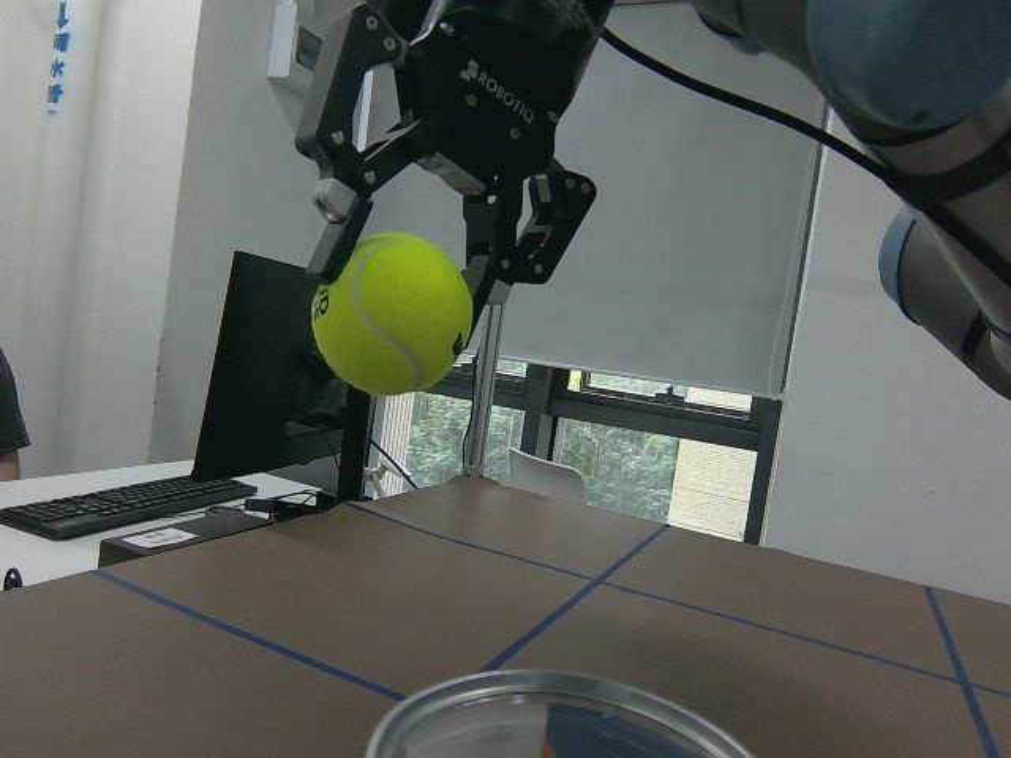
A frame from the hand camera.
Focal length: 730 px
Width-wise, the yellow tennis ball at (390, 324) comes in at 6 cm.
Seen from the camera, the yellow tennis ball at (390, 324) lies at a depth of 30 cm.
